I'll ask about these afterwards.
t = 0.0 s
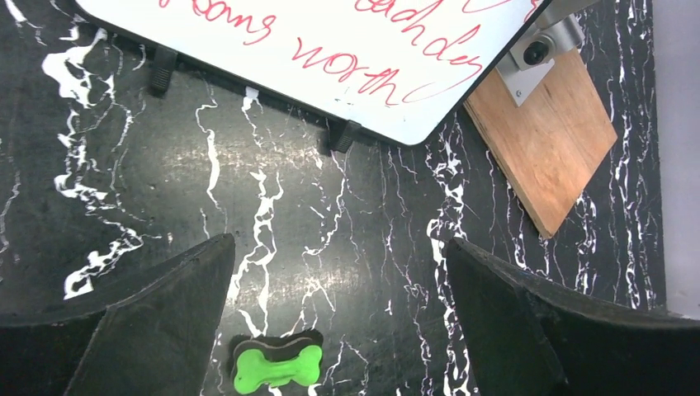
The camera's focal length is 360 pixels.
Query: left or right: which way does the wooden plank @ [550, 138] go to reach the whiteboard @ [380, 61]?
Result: Left
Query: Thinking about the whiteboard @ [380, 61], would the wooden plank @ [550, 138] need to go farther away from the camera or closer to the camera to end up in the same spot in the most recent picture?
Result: Closer
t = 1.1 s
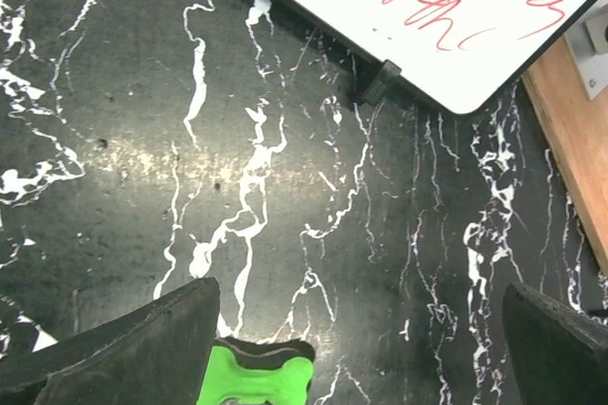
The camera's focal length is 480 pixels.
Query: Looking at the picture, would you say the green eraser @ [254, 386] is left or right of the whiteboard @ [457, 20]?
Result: Left
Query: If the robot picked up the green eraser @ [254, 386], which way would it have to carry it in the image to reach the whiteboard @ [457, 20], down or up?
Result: Up
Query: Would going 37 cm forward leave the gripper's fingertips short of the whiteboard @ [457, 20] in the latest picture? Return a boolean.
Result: False
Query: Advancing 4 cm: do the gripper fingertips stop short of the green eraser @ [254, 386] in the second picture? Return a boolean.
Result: False
